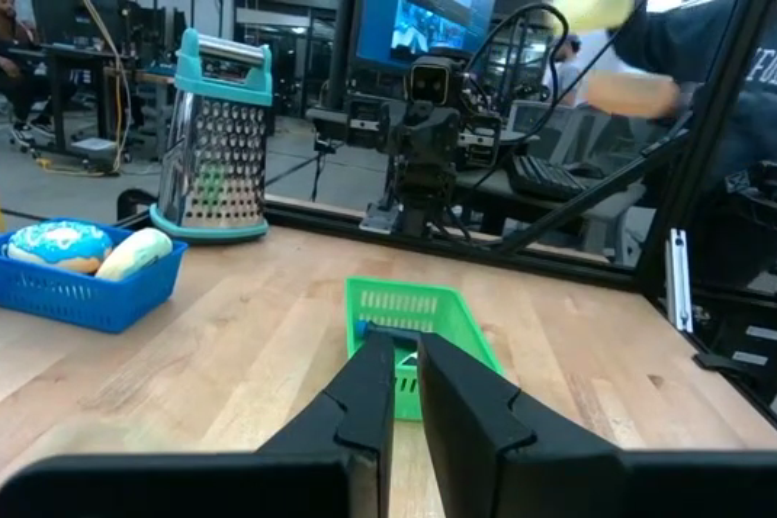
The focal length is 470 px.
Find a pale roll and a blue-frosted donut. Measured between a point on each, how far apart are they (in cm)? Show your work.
Pale roll: at (132, 250), depth ≈ 42.0 cm
Blue-frosted donut: at (60, 243), depth ≈ 42.5 cm
Offset across the image ≈ 7.0 cm
Depth offset = 42.5 - 42.0 = 0.5 cm
Straight-line distance = √(offset across the image² + depth offset²) = √(7.0² + 0.5²) = 7.0 cm
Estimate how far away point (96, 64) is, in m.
3.828
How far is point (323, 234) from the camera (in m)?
0.750
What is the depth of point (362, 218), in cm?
80.3
